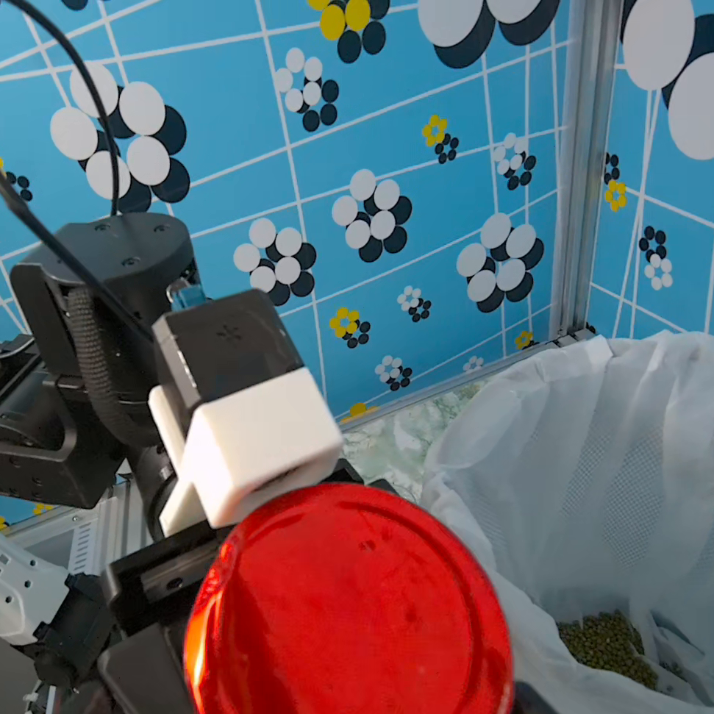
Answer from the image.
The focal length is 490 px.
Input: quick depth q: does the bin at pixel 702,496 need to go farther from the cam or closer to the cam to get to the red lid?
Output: Closer.
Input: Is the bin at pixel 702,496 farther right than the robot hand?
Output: Yes.
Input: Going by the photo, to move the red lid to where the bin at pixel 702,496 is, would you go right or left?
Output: Right.
